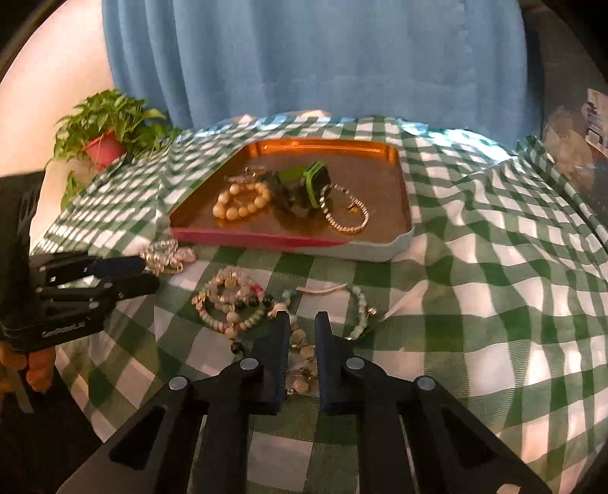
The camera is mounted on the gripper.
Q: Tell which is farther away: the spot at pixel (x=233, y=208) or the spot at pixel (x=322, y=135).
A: That's the spot at pixel (x=322, y=135).
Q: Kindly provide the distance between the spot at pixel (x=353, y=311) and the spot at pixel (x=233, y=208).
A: roughly 0.160 m
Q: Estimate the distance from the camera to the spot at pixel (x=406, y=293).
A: Somewhere near 0.146 m.
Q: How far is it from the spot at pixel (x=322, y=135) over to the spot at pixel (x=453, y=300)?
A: I get 0.371 m.
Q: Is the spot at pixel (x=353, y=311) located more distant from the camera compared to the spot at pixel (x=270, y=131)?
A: Nope.
